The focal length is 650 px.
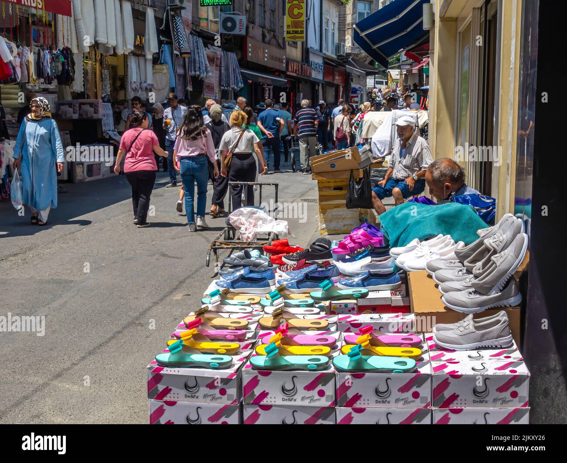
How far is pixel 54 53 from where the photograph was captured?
13.8 meters

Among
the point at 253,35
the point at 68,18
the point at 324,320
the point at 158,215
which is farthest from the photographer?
the point at 253,35

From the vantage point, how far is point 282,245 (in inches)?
251

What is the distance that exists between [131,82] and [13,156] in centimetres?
701

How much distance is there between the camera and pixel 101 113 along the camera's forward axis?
16000 millimetres

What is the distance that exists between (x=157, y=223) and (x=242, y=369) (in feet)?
24.2

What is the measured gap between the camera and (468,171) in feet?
29.1

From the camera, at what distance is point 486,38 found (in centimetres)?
742

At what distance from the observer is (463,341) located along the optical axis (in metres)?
3.21

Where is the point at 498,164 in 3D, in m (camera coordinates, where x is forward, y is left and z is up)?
(4.39, -1.45, 0.45)

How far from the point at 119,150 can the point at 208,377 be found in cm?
737

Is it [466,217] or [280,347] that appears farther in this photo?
[466,217]

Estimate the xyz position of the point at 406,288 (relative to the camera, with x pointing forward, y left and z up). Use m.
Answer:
(4.22, -0.80, -0.37)

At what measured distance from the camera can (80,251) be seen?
27.3 feet

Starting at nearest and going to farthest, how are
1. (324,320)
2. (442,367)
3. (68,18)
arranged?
(442,367)
(324,320)
(68,18)

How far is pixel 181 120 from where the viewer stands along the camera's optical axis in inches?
603

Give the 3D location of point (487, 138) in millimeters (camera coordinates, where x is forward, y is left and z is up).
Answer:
(7609, -2384, 1089)

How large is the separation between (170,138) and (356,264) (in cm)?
1117

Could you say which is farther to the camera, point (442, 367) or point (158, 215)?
point (158, 215)

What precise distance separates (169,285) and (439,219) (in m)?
3.21

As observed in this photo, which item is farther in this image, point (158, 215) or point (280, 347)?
point (158, 215)

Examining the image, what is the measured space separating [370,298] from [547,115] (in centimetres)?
148

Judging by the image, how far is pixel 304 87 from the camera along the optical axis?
40000mm
